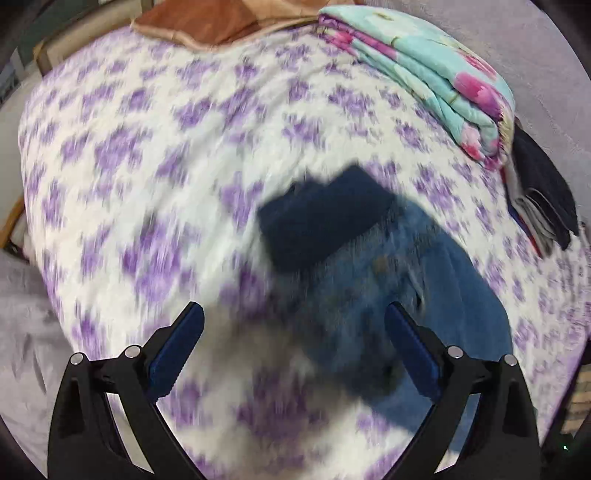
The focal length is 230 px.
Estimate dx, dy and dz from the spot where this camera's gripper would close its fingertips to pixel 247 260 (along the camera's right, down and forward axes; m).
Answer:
(-0.033, -0.022, 0.032)

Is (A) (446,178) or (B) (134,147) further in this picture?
(A) (446,178)

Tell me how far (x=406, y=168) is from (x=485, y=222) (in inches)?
5.90

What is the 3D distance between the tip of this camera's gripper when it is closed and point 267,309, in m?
0.033

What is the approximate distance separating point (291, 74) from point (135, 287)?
0.296 meters

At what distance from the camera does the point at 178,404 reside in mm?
119

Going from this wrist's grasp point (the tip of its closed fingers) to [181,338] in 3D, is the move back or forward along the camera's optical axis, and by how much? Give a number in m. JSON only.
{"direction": "back", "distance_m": 0.048}

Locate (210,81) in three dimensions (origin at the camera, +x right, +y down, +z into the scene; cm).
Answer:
(-10.1, -19.5, 21.1)

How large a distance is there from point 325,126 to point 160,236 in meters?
0.194

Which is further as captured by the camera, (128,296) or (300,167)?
(300,167)

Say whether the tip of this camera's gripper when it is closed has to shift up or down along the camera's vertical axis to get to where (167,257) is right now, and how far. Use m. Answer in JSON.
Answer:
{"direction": "up", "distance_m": 0.024}

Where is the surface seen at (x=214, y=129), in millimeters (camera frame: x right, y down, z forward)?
(-76, -108, 189)

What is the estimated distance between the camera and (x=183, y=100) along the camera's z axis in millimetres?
198

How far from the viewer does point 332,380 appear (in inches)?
5.77

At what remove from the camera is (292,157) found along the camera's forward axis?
0.201 metres

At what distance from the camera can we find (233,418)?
4.88 inches

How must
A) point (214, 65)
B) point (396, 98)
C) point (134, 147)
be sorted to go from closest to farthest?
point (134, 147), point (214, 65), point (396, 98)

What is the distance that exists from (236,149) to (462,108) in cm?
35.2

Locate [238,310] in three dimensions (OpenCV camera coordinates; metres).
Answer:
(-0.038, 0.047, 0.151)

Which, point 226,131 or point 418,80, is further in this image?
point 418,80

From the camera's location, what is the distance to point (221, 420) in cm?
12.2

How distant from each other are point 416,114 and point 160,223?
368 millimetres

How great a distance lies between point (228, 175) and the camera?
0.592ft

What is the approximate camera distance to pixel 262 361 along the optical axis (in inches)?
5.62

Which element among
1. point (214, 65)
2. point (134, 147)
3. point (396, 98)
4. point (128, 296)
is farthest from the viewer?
point (396, 98)

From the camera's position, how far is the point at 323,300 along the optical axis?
15.3 cm

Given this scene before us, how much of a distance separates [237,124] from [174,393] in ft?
0.782
